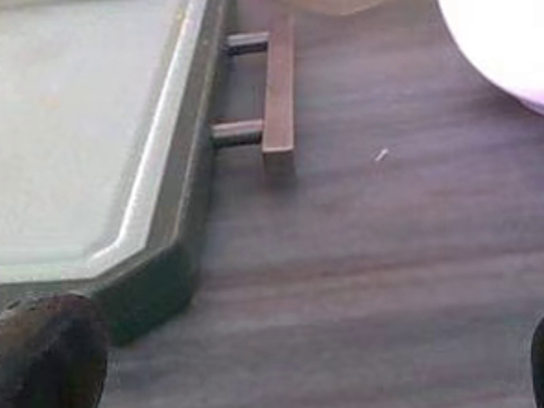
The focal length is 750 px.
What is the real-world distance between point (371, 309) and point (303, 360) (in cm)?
2.7

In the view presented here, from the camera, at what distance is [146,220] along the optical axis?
8.81 inches

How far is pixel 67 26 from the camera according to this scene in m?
0.38

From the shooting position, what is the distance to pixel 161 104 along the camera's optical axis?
11.45 inches

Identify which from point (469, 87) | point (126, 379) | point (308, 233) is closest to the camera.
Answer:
point (126, 379)

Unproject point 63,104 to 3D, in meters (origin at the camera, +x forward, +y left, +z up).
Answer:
(0.301, 0.082, 0.038)

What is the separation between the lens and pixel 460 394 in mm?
184

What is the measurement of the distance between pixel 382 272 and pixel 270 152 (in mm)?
62

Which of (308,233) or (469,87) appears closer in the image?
(308,233)

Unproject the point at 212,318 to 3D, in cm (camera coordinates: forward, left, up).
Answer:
(21.7, 1.7, -3.3)

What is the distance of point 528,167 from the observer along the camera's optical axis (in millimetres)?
266

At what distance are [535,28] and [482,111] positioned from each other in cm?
5.8

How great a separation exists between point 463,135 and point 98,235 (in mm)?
145

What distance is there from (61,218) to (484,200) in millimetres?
137

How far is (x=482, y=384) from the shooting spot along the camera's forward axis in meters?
0.19

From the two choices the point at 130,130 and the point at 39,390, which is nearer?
the point at 39,390

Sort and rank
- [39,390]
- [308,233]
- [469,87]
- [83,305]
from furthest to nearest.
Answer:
[469,87] > [308,233] > [83,305] > [39,390]

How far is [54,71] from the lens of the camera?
33.0cm

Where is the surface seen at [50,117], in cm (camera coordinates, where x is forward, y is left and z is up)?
(29.2, 8.5, 3.3)

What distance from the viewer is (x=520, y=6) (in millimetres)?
247

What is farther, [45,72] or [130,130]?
[45,72]

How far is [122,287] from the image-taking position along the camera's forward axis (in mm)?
203
